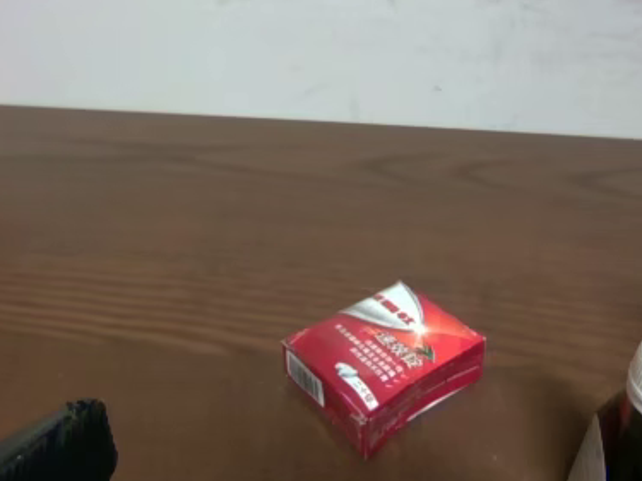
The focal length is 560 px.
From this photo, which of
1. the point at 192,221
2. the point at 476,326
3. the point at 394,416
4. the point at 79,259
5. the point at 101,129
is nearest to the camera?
the point at 394,416

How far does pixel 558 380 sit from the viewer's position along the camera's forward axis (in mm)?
311

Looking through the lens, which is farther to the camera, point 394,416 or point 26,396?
point 26,396

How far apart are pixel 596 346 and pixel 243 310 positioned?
0.224 meters

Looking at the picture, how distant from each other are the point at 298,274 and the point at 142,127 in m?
0.325

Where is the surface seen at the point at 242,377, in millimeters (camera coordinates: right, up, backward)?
(-44, -78, -323)

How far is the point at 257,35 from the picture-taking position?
1.969 feet

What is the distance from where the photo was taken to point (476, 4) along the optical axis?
21.38 inches

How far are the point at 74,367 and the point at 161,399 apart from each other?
0.062 metres

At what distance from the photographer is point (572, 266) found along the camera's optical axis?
0.399m

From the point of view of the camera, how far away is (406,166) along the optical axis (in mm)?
536

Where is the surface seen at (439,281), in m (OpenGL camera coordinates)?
(0.084, -0.029, -0.388)

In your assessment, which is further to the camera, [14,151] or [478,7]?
[14,151]

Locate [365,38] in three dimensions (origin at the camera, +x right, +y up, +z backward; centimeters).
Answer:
(4.8, 21.4, -58.2)

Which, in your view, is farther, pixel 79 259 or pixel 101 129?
pixel 101 129

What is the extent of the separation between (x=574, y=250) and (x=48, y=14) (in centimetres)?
59.9

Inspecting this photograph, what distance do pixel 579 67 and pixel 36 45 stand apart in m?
0.604

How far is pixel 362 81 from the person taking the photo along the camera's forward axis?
0.608 meters

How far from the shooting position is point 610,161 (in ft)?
1.769

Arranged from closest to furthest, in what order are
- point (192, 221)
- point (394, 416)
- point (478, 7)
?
point (394, 416), point (192, 221), point (478, 7)

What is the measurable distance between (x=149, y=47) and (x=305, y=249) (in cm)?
35.0

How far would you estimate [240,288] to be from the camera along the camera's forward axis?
15.33 inches

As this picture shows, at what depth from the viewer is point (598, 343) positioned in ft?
1.096
